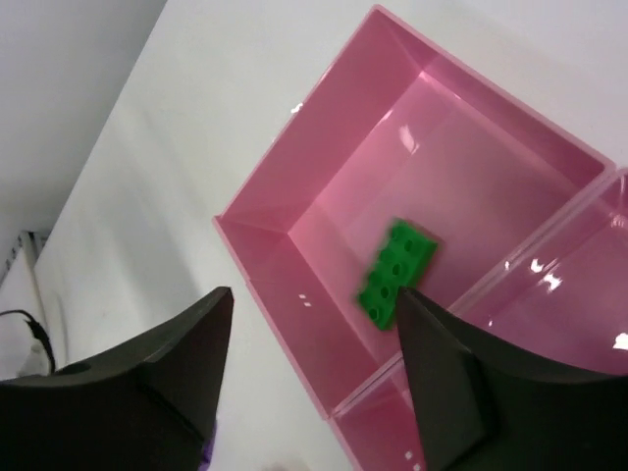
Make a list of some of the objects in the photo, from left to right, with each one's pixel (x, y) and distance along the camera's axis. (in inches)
1. pink plastic bin: [396, 127], 10.6 in
2. green toy brick: [404, 257], 9.4 in
3. pink plastic bin: [563, 298], 7.8 in

